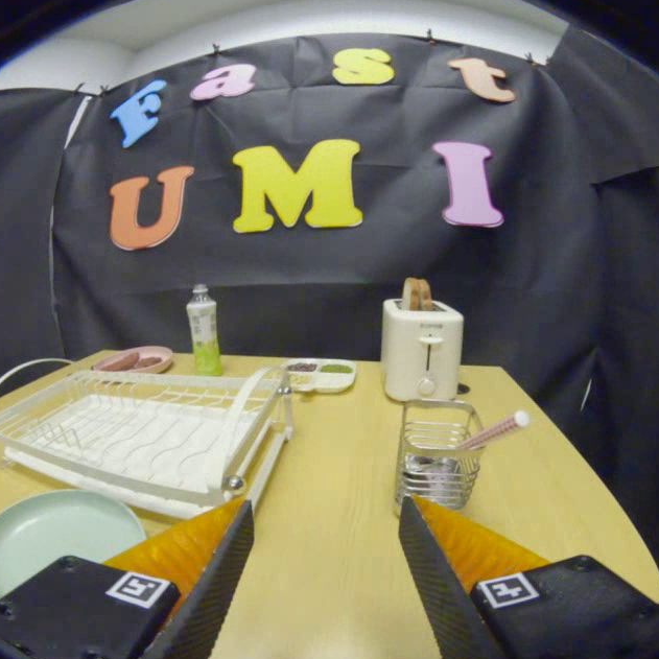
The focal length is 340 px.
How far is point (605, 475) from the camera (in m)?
0.631
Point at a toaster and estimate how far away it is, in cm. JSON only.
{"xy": [421, 334], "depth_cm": 49.6}
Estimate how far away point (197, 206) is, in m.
0.765
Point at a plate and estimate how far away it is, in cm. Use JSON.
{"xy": [68, 522], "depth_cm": 20.3}
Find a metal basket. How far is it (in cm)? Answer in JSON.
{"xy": [434, 470], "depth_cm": 27.1}
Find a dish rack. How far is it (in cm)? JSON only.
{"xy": [147, 439], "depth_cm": 38.0}
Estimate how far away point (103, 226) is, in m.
0.783
